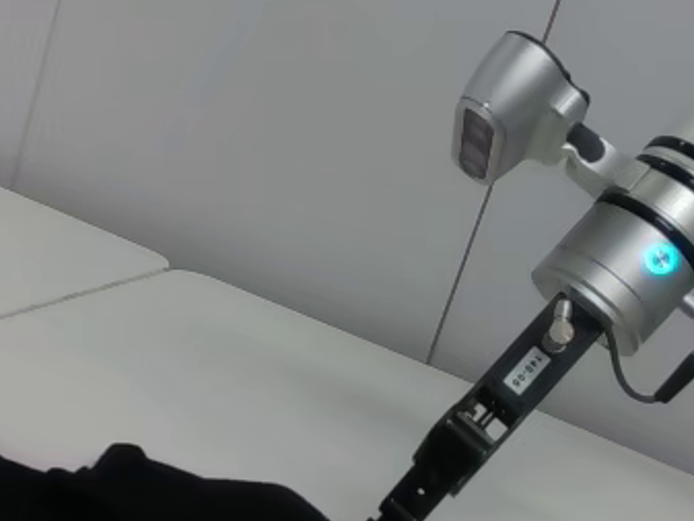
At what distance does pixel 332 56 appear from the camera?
888 mm

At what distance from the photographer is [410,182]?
34.93 inches

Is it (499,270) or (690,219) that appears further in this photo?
(499,270)

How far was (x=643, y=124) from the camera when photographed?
0.841 m

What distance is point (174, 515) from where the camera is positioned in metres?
0.515

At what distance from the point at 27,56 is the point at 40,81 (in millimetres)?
21

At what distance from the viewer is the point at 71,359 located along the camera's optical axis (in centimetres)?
67.0

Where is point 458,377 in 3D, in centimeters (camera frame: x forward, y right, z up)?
(89.6, 7.8, -8.3)

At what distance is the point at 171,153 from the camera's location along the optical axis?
929 millimetres

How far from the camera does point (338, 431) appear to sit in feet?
2.294

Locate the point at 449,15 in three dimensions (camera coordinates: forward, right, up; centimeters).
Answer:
(86.3, 7.0, 16.7)

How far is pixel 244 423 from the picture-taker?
664 millimetres

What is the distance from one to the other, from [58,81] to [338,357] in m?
0.315

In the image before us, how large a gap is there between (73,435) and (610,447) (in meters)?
0.386

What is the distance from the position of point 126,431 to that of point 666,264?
0.264 m

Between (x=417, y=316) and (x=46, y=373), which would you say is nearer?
(x=46, y=373)

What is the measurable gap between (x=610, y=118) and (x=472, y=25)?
11.1cm

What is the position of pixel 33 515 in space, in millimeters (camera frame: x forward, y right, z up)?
(486, -123, -101)

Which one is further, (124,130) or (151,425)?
(124,130)

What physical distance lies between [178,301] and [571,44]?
0.311m

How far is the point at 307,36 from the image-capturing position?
2.918 ft
